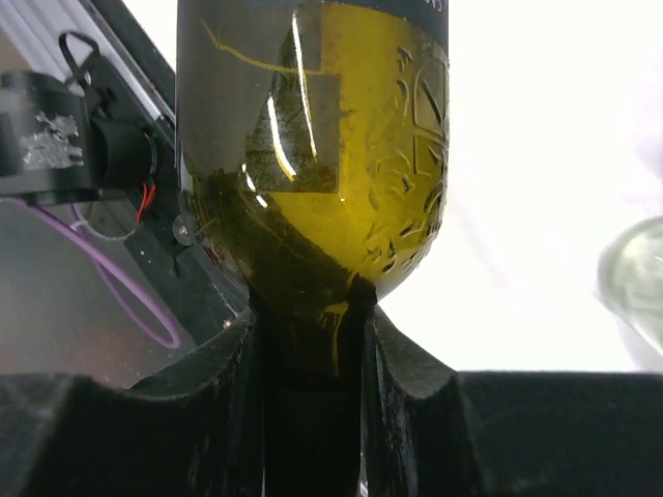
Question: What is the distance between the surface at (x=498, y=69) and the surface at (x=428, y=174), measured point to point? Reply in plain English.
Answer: Just about 24 centimetres.

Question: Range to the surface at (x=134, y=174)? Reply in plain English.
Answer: 37 centimetres from the camera.

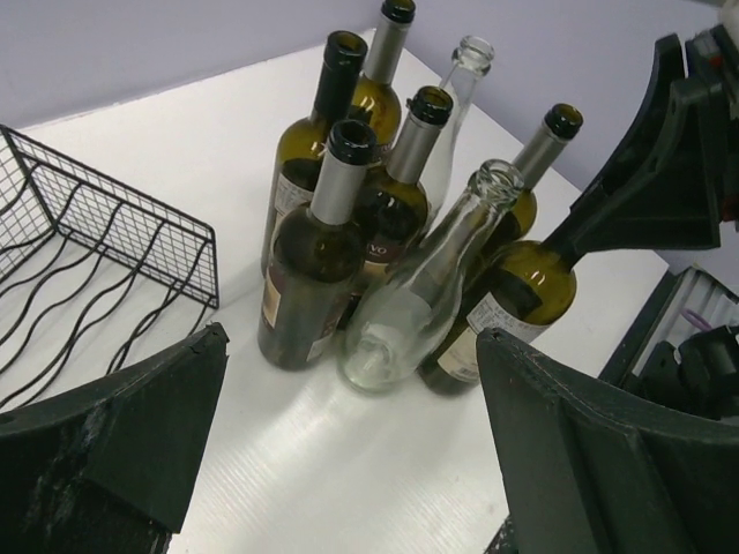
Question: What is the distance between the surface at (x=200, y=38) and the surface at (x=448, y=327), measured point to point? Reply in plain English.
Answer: Just about 56 centimetres.

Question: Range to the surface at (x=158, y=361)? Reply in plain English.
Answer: 11 centimetres from the camera.

